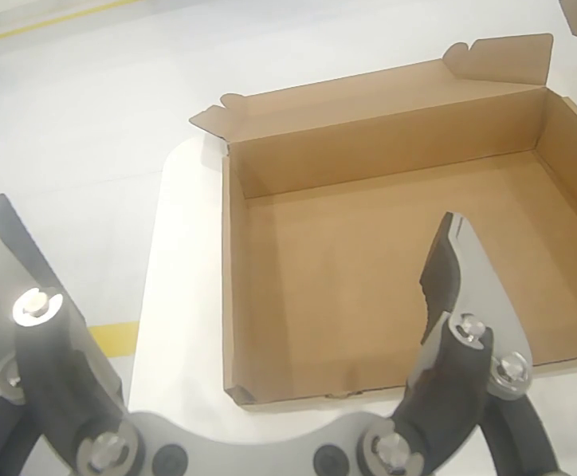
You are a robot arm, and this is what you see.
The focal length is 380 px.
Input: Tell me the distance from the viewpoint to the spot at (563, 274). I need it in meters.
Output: 0.321 m
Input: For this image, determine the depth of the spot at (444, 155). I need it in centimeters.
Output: 39.4 cm
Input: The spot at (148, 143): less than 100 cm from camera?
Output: no
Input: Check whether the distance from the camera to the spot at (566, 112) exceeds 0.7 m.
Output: no
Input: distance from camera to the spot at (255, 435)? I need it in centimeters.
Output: 28.9 cm
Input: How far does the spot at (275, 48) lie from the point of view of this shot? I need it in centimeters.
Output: 190.4 cm
